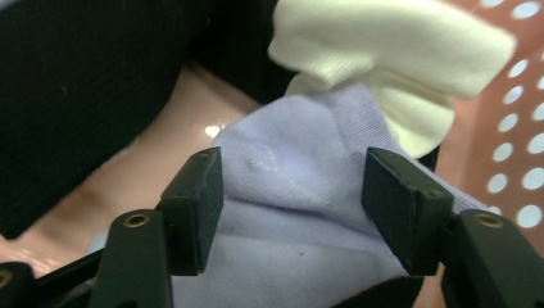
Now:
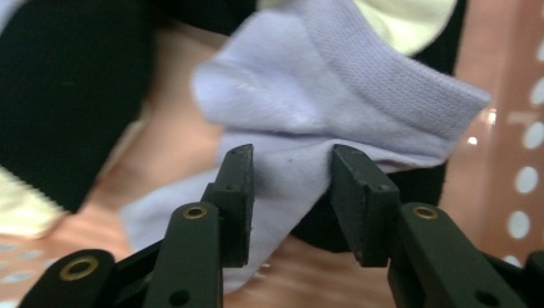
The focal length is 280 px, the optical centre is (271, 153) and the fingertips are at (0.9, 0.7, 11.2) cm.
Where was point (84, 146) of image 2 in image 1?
[59, 161]
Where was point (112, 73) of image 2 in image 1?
[122, 93]
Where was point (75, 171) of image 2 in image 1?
[35, 188]
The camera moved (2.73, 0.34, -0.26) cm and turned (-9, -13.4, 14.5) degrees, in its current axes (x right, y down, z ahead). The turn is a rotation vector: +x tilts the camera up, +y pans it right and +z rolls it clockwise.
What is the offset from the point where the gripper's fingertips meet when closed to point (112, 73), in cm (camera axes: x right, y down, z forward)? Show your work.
In image 1: (122, 93)
Lens distortion: small
Without the rotation = (122, 93) rotated by (9, 13.4, -14.5) degrees = (179, 83)
Disparity in x = 179 − 112 = 67 px
Pixels from centre = 179 − 271 = -92 px
Depth = (focal length × move right − pixels from centre × move ahead) / disparity = (280 × 2.73 − (-92) × (-0.26)) / 67 = (764.4 − 23.92) / 67 = 740.48 / 67 = 11.1 cm
Right of the camera = (x − centre x) × depth / focal length = (112 − 271) × 11.1 / 280 = -6.3 cm
Down from the camera = (y − centre y) × depth / focal length = (73 − 153) × 11.1 / 280 = -3.2 cm
From the fingertips = (right, down, depth) − fingertips = (-6.3, -3.2, 11.1) − (0.9, 0.7, 11.2) = (-7.2, -3.9, -0.1) cm
Between the fingers? no
